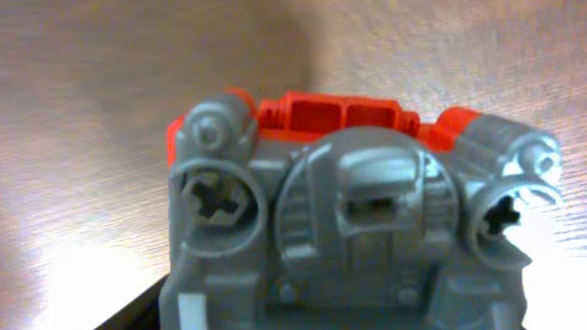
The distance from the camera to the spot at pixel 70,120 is 14 cm.
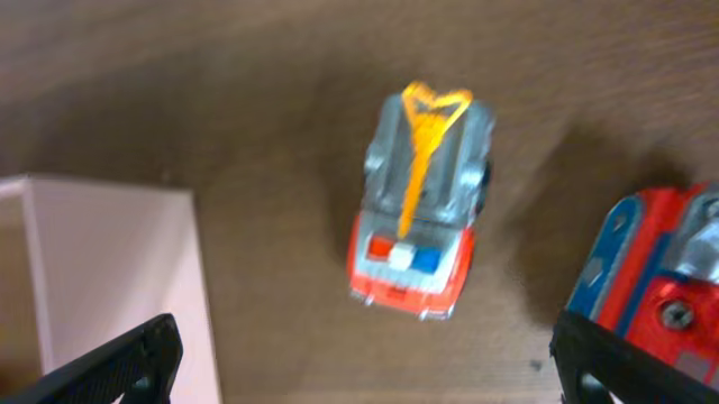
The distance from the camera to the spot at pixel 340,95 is 23 cm.
